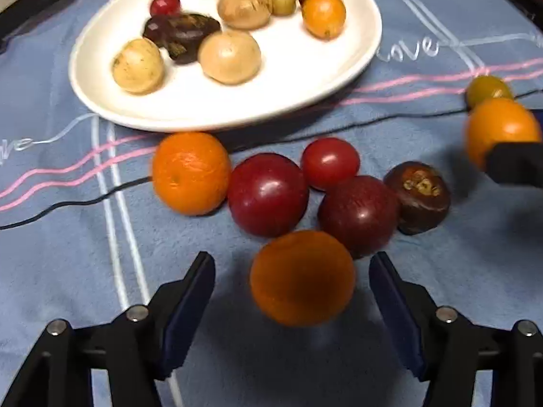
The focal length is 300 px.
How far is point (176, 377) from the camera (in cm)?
11.8
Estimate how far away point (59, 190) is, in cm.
15.9
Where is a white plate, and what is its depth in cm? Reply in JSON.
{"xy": [303, 68], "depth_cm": 20.4}
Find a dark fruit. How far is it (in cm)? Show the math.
Location: (268, 194)
Opposite edges: (258, 235), (277, 154)
Apparent size = √((277 − 258)² + (235 − 154)²) = 83 px
Physical size ≈ 3.9 cm
Distance = focal length × physical size / apparent size = 300 × 3.9 / 83 = 14.1 cm
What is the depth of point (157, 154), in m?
0.142
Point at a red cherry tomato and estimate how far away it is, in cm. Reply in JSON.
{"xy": [166, 3], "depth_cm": 21.4}
